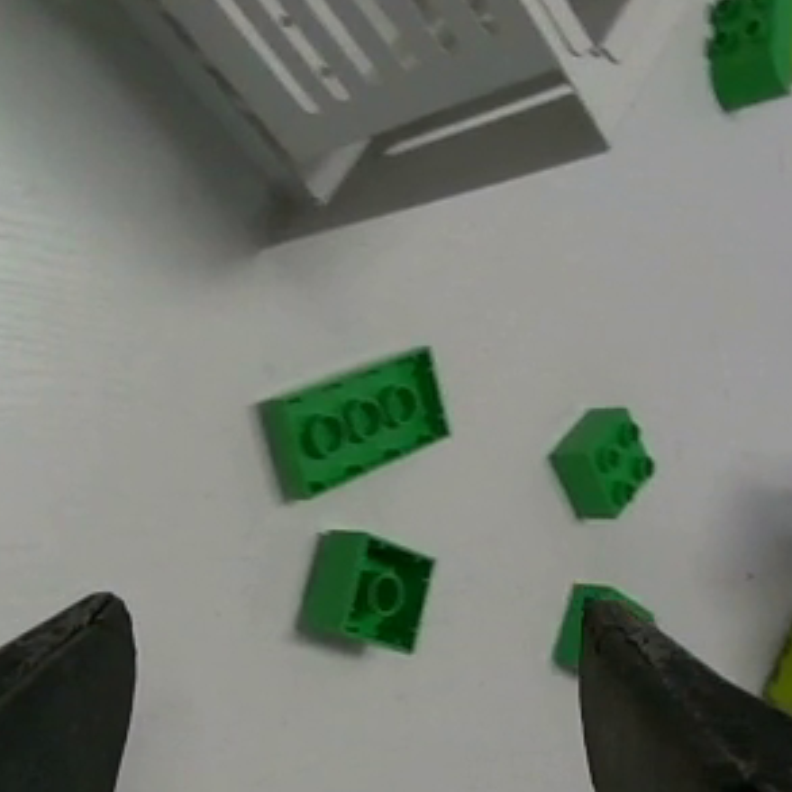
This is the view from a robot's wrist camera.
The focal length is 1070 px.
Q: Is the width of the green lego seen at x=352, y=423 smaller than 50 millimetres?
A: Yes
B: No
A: A
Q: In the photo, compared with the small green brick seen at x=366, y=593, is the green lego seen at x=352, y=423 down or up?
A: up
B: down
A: A
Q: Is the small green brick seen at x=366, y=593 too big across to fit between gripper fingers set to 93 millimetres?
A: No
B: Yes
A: A
